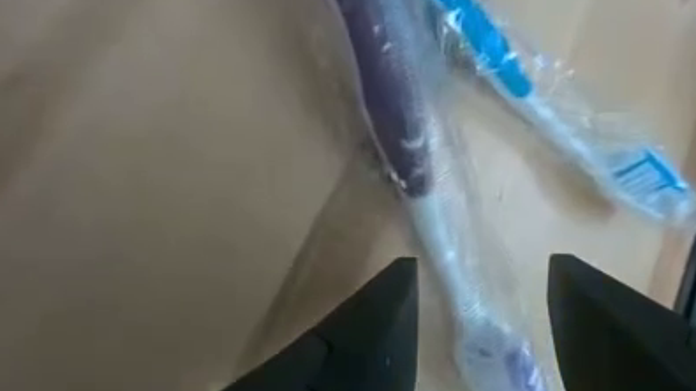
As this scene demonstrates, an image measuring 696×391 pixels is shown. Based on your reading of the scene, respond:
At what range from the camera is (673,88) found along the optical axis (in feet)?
0.582

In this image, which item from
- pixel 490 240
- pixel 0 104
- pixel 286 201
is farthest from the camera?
pixel 490 240

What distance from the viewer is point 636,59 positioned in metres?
0.164

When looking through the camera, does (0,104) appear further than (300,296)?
No

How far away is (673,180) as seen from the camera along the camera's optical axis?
163mm

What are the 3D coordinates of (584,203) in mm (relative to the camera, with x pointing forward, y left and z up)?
(153, -66, -2)

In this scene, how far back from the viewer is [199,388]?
0.098m

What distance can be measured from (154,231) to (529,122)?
0.295 ft

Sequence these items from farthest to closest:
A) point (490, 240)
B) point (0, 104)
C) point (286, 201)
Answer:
point (490, 240) > point (286, 201) > point (0, 104)

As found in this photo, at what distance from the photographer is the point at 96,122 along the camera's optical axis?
87 millimetres

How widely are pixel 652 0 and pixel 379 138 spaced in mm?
120

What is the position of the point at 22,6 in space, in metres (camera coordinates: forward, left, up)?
(0.081, 0.042, 0.025)

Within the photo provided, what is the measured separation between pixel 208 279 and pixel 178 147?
0.022 metres

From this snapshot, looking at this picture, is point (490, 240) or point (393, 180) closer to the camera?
point (393, 180)

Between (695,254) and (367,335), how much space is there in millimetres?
175

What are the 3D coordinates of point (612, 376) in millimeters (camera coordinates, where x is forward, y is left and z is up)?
(74, -36, -25)

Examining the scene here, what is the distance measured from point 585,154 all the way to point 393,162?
70 mm

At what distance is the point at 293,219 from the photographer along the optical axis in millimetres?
105

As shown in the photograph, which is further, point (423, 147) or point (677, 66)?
point (677, 66)

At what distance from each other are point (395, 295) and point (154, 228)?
1.51 inches

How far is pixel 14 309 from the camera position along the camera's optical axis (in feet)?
0.276

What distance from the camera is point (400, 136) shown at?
106 millimetres

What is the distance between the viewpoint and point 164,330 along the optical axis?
0.311 ft
